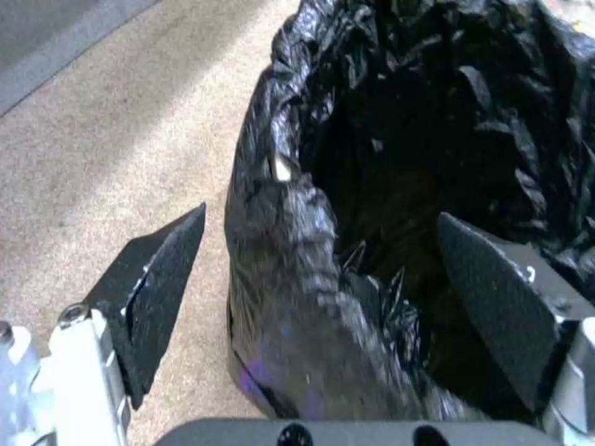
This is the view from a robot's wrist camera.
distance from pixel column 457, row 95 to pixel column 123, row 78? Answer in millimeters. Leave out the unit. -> 455
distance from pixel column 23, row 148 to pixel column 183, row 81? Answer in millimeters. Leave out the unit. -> 222
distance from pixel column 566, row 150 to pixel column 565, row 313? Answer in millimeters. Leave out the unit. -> 232
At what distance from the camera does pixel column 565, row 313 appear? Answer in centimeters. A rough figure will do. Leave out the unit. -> 7
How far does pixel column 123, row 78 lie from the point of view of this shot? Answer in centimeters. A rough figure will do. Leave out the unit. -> 46
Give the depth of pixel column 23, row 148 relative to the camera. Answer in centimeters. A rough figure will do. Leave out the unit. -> 40
